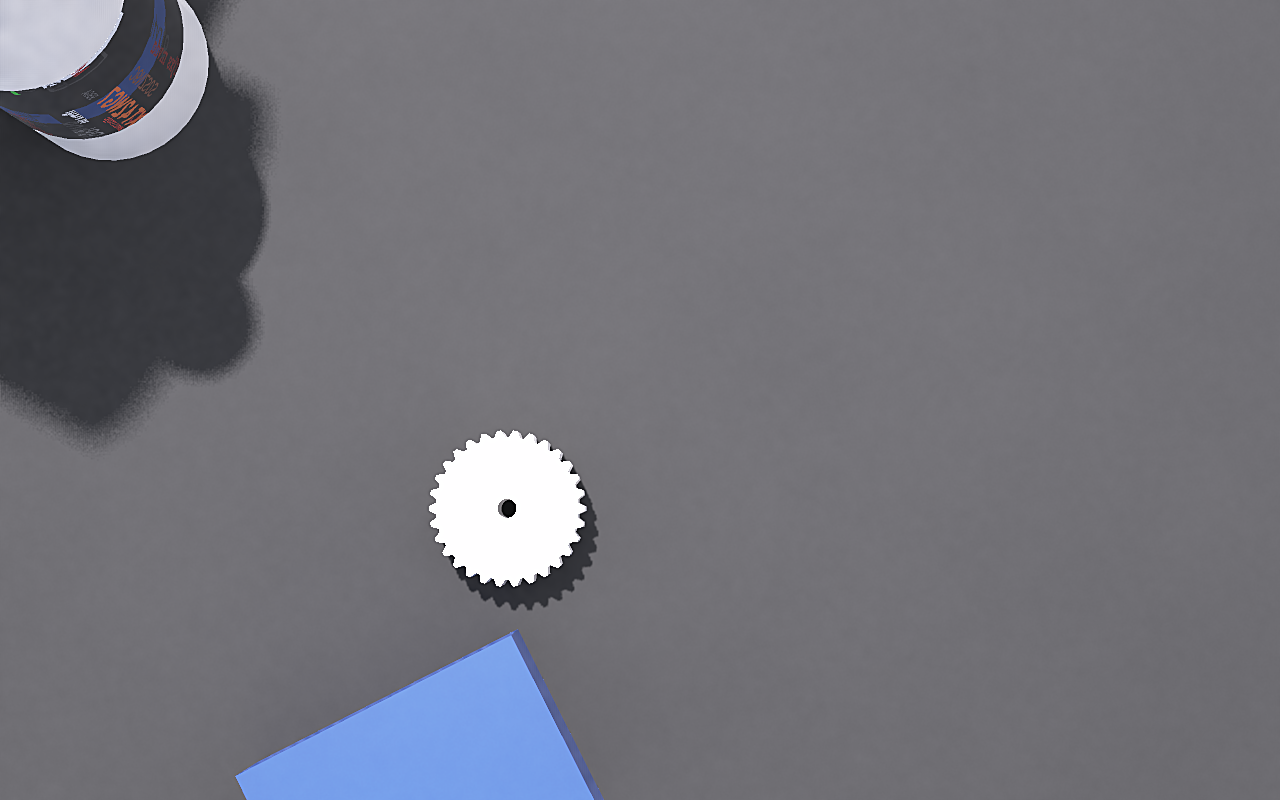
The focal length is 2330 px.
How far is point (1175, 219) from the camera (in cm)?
71.4
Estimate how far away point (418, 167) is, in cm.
71.4
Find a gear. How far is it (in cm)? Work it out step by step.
Location: (484, 520)
Edge pixels: (429, 508), (586, 508)
Size in pixels = 586 − 429 = 157 px
True size ≈ 4.6 cm
Distance = focal length × true size / size in pixels = 2330 × 4.6 / 157 = 68.3 cm
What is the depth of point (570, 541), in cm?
68.8
